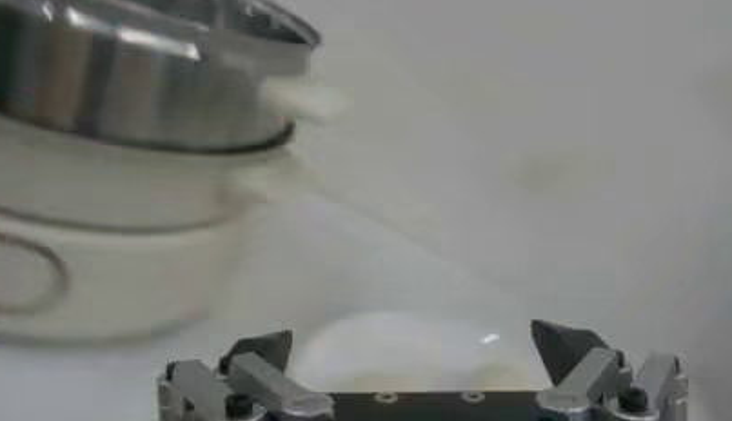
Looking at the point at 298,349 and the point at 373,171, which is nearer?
the point at 298,349

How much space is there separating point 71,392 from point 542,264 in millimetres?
537

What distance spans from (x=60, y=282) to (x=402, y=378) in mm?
268

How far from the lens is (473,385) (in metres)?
0.53

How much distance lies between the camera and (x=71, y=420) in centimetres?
34.0

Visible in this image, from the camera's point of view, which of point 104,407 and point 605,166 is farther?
point 605,166

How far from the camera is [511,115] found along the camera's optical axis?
0.69 meters

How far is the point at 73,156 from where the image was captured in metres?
0.32

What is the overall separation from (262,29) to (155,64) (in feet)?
0.65

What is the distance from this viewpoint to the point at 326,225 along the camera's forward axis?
697 mm

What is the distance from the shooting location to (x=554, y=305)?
2.409 ft

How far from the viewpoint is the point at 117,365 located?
38.6cm

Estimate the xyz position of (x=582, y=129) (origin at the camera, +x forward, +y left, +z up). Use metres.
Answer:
(0.674, -0.248, 0.093)

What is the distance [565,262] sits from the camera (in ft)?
2.35

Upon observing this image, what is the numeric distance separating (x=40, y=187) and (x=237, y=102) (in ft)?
0.38

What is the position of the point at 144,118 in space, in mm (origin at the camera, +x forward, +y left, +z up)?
(327, 120, 50)

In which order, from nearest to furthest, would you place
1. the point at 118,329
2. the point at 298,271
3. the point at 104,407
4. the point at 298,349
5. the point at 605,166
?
the point at 104,407 < the point at 118,329 < the point at 298,349 < the point at 298,271 < the point at 605,166

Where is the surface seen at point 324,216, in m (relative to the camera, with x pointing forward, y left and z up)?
(0.714, 0.049, -0.007)

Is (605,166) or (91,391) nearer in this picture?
(91,391)

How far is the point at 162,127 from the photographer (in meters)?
0.34

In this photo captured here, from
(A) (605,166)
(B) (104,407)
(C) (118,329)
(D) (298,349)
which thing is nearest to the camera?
(B) (104,407)

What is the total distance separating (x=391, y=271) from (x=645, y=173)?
311mm

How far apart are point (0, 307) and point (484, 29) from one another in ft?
1.76
